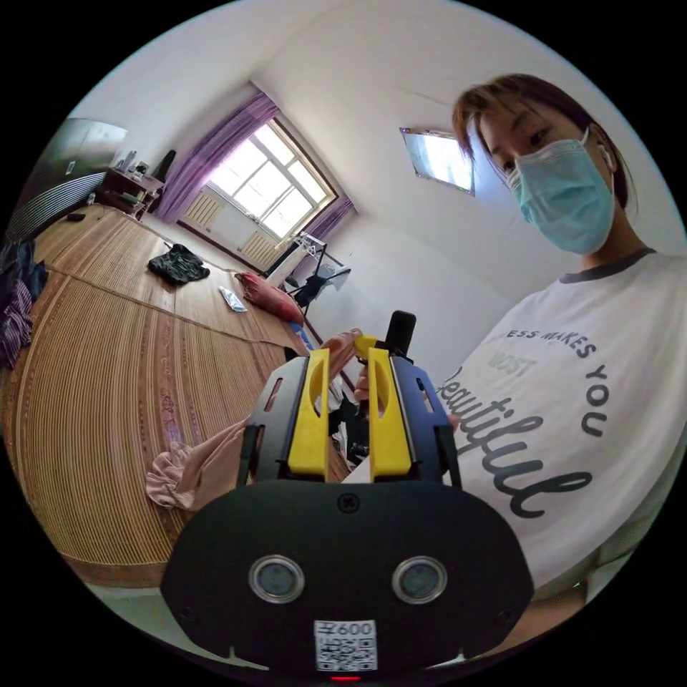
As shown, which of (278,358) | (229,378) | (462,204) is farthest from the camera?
(462,204)

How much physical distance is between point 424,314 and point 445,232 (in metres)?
1.692

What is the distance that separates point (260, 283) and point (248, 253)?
387.6cm

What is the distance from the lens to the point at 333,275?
4.063 m

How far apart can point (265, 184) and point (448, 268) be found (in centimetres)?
491.9

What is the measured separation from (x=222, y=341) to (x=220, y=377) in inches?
12.44

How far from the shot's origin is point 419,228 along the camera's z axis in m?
3.783

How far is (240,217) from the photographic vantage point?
4031 mm

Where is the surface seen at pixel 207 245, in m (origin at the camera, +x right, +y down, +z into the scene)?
(-3.357, -2.531, 3.772)

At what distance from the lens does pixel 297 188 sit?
429.3 centimetres

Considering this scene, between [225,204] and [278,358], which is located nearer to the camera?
[278,358]

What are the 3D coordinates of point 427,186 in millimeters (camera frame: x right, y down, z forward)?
(1296, -2645, 2458)

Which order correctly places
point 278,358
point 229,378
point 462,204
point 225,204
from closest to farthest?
point 229,378, point 278,358, point 462,204, point 225,204

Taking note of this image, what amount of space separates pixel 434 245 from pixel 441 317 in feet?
5.562

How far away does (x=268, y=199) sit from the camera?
13.797 feet

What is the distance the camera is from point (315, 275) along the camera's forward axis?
3897 millimetres

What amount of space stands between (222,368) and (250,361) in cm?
27.8

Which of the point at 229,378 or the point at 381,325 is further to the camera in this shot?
the point at 381,325

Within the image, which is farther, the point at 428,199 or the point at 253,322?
the point at 428,199

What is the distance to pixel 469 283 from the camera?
3.494 m

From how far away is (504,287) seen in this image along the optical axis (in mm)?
2959

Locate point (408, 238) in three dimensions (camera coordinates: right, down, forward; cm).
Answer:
(148.0, -271.8, 433.7)

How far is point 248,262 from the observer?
4.966m
